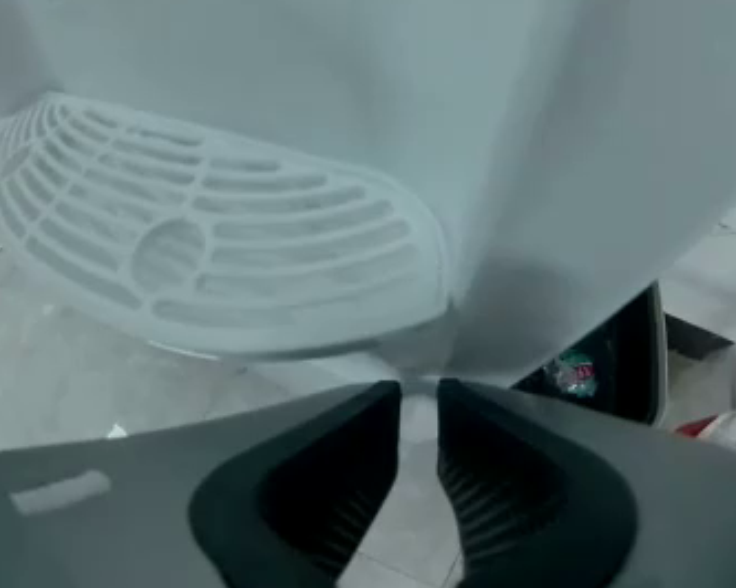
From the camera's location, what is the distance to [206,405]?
502 millimetres

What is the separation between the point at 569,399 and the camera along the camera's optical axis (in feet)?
1.09

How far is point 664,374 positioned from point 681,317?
8.75 inches

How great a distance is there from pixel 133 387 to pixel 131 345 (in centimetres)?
7.4

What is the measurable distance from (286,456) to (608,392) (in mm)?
397

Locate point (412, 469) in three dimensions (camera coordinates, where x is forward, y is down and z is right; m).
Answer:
(0.453, 0.246, 0.055)

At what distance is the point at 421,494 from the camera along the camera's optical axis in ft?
1.44

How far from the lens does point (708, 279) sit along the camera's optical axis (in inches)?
13.07

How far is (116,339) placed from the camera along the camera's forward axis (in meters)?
0.55

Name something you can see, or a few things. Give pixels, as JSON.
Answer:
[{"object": "white door", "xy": [551, 91]}, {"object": "white drip grille", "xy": [222, 228]}]

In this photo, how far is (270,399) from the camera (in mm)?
499

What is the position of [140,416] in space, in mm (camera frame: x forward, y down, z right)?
(497, 208, -362)

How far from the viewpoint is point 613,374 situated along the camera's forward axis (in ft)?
1.09

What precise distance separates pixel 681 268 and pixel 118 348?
89.5 centimetres

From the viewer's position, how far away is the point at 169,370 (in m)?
0.53
